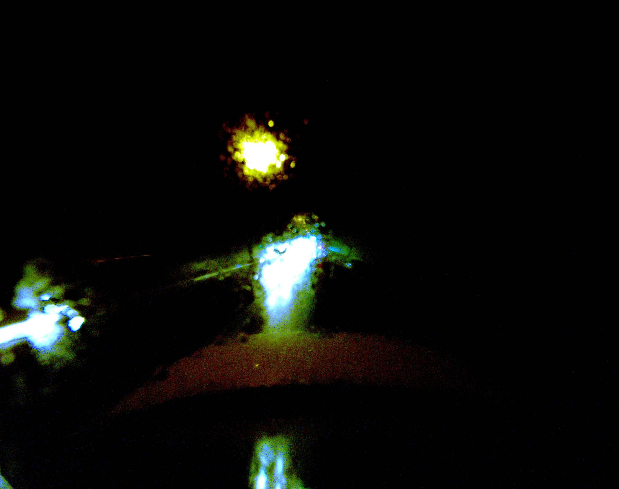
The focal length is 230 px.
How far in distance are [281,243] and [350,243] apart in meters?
7.54

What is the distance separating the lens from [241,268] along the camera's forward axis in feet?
50.6

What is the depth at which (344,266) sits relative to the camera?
52.2ft

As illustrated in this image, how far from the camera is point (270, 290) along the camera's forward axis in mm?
7649

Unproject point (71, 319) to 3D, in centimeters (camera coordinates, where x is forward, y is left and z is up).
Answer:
(260, 272, -85)

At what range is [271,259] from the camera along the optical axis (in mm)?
21378

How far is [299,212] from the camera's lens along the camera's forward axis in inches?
975

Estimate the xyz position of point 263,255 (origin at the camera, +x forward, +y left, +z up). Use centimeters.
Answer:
(2132, 462, -115)

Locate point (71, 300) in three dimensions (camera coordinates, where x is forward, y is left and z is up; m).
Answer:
(2.67, 2.79, -0.66)

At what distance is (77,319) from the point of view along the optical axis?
2.59m

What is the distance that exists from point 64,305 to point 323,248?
123 ft

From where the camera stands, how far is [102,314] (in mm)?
2803

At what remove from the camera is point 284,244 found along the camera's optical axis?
2165cm

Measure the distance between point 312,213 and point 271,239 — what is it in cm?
773

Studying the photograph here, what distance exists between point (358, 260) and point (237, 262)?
9.77 meters

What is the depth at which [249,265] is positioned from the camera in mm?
17520

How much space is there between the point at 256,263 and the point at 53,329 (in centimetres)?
1760
